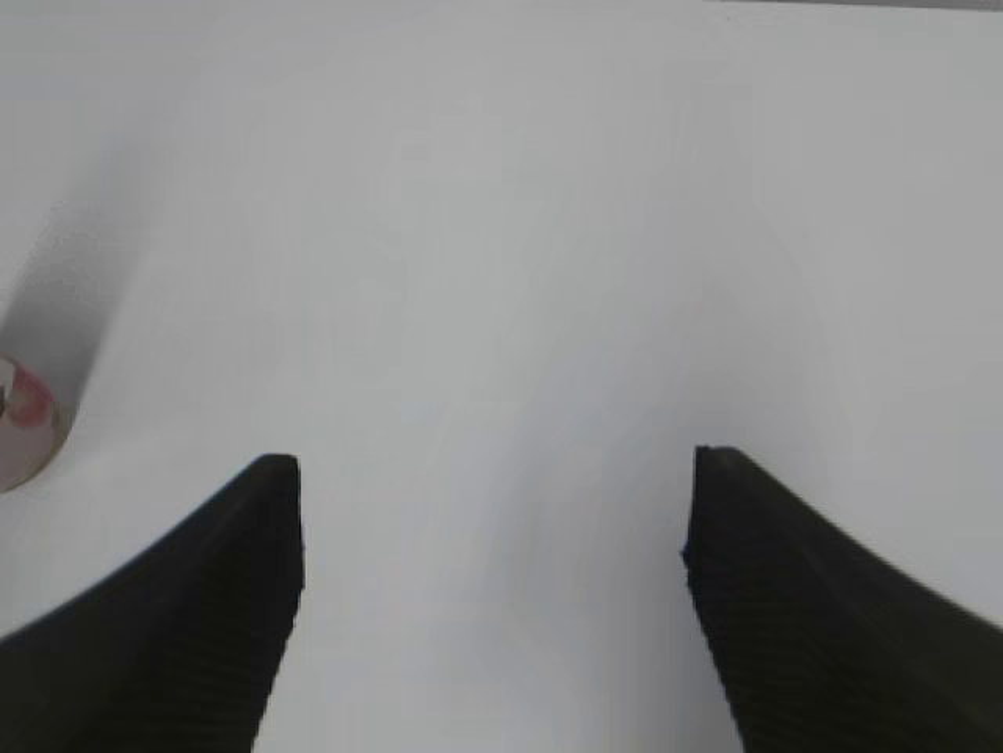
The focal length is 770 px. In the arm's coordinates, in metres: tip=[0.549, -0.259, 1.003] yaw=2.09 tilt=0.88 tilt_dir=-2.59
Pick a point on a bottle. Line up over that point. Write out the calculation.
Bottle: pixel (33, 419)
Where the gripper would land: (509, 644)
Offset right in the image ≈ -0.222 m
Offset up in the image ≈ 0.103 m
Image right, in the arm's axes = (cos(yaw), sin(yaw)) = (cos(2.09), sin(2.09)) = (-0.496, 0.868)
Image up, in the arm's axes = (-sin(yaw), cos(yaw)) = (-0.868, -0.496)
Move = offset right * image right + offset up * image up = -0.222 * (-0.496, 0.868) + 0.103 * (-0.868, -0.496) = (0.021, -0.244) m
Goal = tip + move = (0.549, -0.259) + (0.021, -0.244) = (0.570, -0.503) m
Distance to move = sqrt(0.021^2 + (-0.244)^2) = 0.245 m
Lined up to begin with (within 0.02 m)? 0.245 >= 0.02, so no
